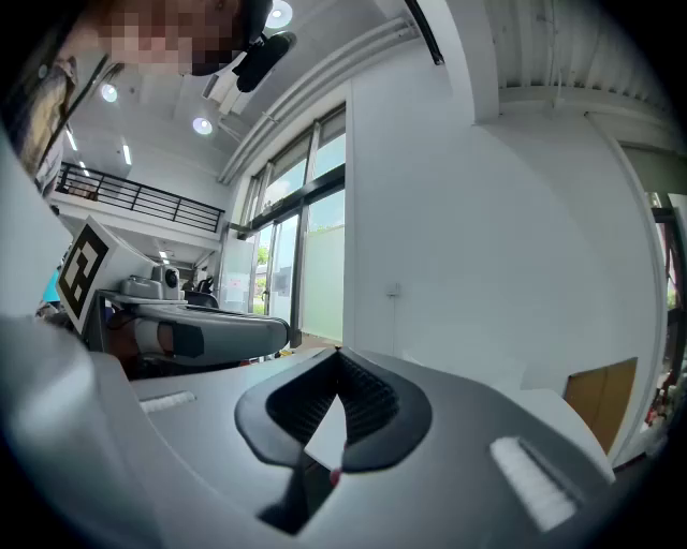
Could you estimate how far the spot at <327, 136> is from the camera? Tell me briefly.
Looks like 2.42 meters.
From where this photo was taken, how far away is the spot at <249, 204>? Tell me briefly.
That's 3.86 meters.
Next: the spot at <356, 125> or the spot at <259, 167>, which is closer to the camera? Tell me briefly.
The nearer one is the spot at <356, 125>.
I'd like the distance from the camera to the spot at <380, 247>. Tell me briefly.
Estimated at 1.15 meters.
